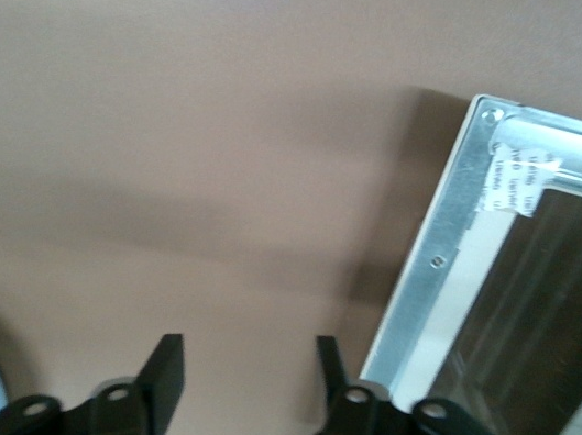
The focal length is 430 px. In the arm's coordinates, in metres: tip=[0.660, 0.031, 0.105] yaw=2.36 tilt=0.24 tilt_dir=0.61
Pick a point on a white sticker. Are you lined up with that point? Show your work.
White sticker: pixel (519, 182)
Spot straight below the gripper: (273, 230)
Gap right in the image ≈ 0.123 m
Gap up in the image ≈ 0.039 m
Image right, in the arm's axes = (cos(yaw), sin(yaw)) = (cos(2.36), sin(2.36)) = (-0.710, 0.704)
Image up, in the arm's axes = (-sin(yaw), cos(yaw)) = (-0.704, -0.710)
Move = gap right · image right + gap up · image up = 0.123 · (-0.710, 0.704) + 0.039 · (-0.704, -0.710) = (-0.115, 0.059) m
New position = tip + move = (0.660, 0.031) + (-0.115, 0.059) = (0.545, 0.090) m
Length of the move = √((-0.115)² + 0.059²) = 0.129 m
Lined up (within 0.02 m)? 0.129 ≥ 0.02, so no
